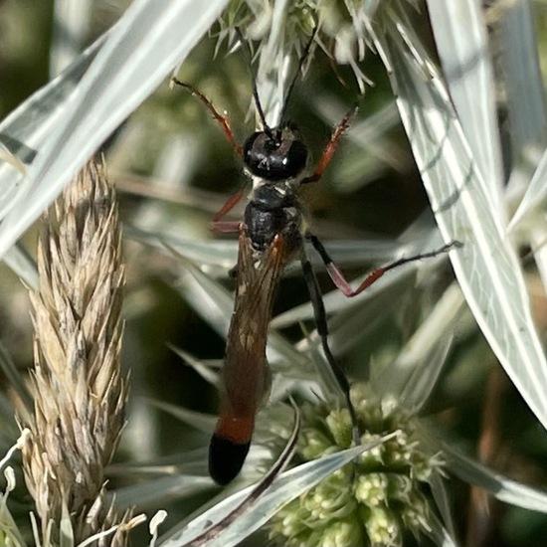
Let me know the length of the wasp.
0.9 in
